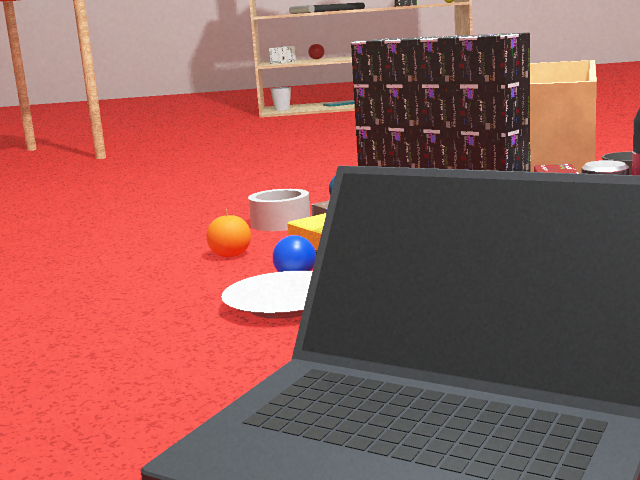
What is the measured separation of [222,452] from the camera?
62.3 centimetres

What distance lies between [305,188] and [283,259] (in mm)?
605

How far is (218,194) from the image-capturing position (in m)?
1.63

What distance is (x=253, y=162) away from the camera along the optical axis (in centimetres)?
197.0

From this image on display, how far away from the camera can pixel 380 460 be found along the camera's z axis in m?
0.60

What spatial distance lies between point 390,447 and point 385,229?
0.24m

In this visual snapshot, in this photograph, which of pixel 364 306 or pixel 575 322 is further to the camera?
pixel 364 306

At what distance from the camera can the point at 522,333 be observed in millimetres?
692

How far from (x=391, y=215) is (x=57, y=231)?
2.678 feet

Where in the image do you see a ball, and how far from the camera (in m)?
(294, 254), 1.033 m

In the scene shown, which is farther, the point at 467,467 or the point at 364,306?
the point at 364,306

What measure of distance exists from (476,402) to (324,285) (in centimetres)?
19.7

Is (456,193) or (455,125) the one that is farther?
(455,125)

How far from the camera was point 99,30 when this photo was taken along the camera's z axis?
4.04 metres

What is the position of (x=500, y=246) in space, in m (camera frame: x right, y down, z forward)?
(0.160, 0.006, 0.726)

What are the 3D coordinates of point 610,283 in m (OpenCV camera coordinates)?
(0.238, 0.036, 0.672)

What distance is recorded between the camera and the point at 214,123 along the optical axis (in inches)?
110.27

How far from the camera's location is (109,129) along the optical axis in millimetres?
2843
